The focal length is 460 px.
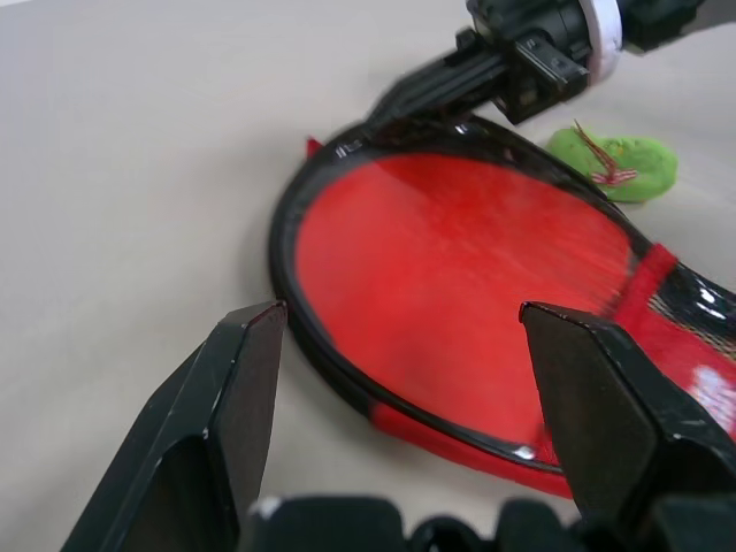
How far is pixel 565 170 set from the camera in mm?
262

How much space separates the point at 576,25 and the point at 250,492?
224 millimetres

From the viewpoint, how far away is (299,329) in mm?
177

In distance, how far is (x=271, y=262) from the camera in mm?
198

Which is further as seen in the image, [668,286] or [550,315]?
[668,286]

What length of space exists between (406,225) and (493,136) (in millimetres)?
84

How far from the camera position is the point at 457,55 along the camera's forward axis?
21.8 centimetres

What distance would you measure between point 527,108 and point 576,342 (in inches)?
6.85

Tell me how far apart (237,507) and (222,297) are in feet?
0.469

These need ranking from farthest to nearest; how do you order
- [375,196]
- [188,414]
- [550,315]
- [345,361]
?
[375,196]
[345,361]
[550,315]
[188,414]

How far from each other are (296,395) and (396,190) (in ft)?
0.385

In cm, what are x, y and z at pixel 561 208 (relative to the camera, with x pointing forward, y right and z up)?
(25.2, 10.8, 3.9)

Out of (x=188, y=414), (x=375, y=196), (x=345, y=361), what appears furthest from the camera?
(x=375, y=196)

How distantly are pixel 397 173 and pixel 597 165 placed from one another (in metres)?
0.138

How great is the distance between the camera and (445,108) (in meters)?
0.220

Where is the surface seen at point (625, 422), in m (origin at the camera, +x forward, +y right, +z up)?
(0.066, 0.038, -0.021)

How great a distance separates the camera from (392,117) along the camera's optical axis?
22.3 cm

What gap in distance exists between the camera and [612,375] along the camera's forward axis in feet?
0.226

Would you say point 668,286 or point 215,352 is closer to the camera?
point 215,352

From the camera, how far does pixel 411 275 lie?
8.21 inches

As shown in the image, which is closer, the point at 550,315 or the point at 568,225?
the point at 550,315

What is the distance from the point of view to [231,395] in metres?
0.066

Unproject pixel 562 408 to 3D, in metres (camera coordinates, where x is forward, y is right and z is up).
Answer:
(0.084, 0.036, -0.024)
